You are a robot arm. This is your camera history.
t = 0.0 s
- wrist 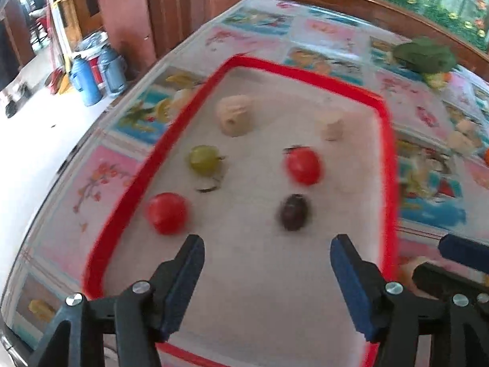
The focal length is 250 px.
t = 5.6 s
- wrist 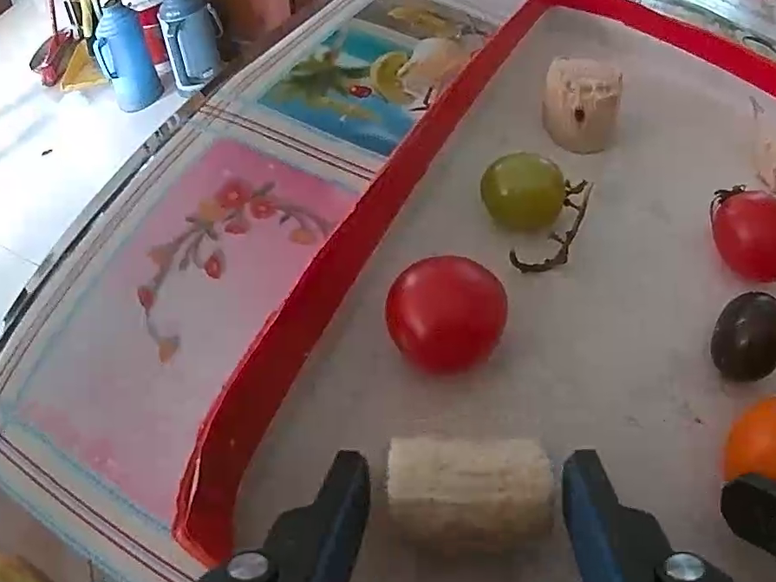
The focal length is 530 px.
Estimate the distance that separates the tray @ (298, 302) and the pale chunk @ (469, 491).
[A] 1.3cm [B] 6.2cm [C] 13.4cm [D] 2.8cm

B

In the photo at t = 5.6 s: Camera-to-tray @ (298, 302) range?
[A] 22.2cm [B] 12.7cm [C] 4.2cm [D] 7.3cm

B

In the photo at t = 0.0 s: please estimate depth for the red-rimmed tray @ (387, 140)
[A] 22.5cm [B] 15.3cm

A

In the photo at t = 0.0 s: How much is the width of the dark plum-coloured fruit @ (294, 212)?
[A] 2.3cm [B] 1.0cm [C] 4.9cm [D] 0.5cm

A

